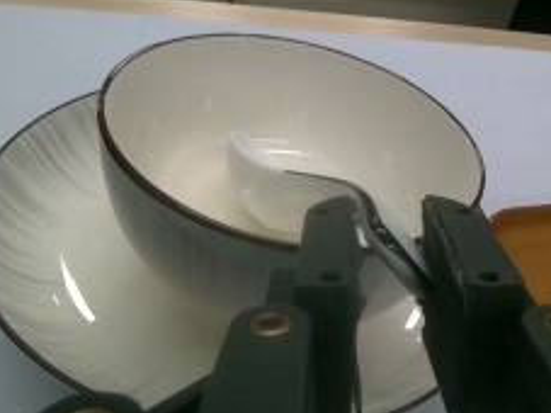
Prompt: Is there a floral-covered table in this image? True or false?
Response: False

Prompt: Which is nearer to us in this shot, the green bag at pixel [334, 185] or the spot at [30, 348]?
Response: No green bag in view

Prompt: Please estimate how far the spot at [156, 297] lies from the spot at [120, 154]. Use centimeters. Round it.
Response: 7cm

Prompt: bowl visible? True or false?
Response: True

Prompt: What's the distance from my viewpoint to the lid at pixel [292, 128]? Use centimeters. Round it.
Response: Not visible

